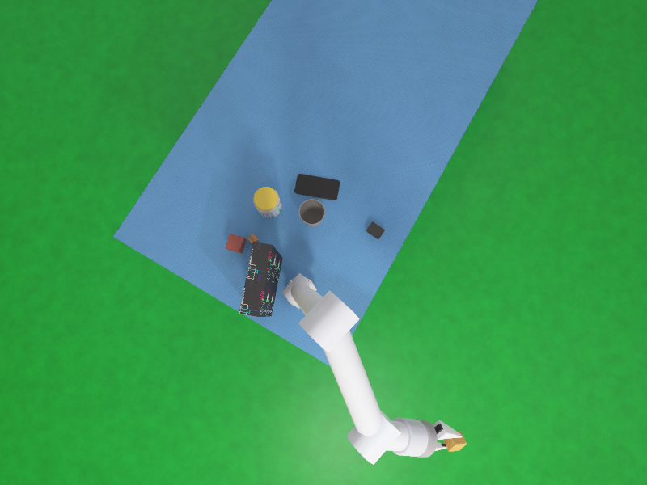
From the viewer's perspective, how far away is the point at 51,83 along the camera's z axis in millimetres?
2354

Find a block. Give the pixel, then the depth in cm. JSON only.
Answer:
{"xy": [375, 230], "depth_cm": 138.3}

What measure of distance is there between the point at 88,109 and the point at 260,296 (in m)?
1.877

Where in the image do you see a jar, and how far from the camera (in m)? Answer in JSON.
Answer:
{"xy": [268, 202], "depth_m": 1.326}

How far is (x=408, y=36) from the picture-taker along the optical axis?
1.530 metres

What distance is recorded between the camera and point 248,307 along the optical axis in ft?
3.631

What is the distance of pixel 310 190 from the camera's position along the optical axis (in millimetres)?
1427

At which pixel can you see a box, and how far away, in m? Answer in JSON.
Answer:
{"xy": [261, 280], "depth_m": 1.118}

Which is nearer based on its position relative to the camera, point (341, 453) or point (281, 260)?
point (281, 260)

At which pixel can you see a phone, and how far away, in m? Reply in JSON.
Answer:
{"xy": [317, 187], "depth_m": 1.429}

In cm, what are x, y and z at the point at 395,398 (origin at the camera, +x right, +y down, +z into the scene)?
(35.5, 76.7, 206.4)

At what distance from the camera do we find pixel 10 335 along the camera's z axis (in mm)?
2125

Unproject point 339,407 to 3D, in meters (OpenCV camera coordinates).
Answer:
(0.077, 0.809, 2.059)

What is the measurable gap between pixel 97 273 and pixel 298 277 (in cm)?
142.1

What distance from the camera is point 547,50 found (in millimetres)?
2373

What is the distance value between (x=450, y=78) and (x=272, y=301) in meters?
1.003

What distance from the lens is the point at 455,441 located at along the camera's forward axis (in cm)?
95.2

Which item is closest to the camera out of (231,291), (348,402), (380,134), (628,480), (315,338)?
(315,338)

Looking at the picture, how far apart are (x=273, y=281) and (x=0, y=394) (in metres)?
1.767

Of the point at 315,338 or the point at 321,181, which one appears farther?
the point at 321,181

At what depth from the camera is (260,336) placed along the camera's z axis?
2.117 m
